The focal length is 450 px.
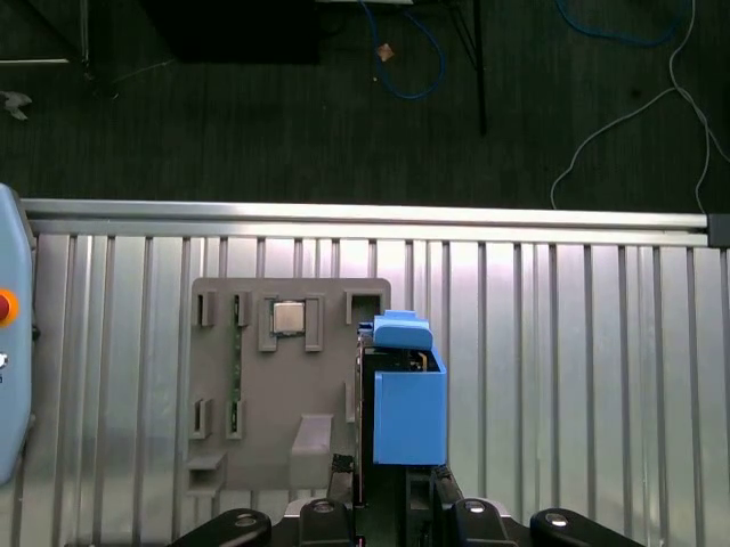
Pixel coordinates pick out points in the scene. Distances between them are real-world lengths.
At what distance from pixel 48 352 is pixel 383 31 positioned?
1.274 m

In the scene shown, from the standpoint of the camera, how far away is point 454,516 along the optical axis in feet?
0.348

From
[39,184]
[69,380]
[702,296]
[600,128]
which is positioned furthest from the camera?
[600,128]

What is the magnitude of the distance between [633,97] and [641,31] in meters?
0.224

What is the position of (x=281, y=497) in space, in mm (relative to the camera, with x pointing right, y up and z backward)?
(-87, -226, -462)

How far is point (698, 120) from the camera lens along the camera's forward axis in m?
1.398

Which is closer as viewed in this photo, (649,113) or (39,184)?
(39,184)

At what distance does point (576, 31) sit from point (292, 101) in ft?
3.008

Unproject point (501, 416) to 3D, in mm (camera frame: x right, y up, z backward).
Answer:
(145, -147, -479)

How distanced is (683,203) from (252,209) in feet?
4.685

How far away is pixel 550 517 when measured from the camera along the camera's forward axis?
0.338 feet

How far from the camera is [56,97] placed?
129.3 centimetres

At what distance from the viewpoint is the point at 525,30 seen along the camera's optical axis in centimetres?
138.8

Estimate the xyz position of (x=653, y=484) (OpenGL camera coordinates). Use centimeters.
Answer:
(30.9, -22.2, -47.9)

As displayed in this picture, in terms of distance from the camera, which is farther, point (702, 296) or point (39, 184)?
point (39, 184)

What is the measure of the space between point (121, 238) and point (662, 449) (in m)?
0.621

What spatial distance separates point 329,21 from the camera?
134.5 centimetres

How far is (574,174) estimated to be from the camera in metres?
1.358

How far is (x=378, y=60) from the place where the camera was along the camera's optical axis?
1.346 m

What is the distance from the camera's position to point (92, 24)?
130.9 centimetres

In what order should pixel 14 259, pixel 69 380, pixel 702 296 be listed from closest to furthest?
pixel 14 259 → pixel 69 380 → pixel 702 296

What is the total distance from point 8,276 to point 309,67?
1.116 metres

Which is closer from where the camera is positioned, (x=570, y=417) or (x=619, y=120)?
(x=570, y=417)
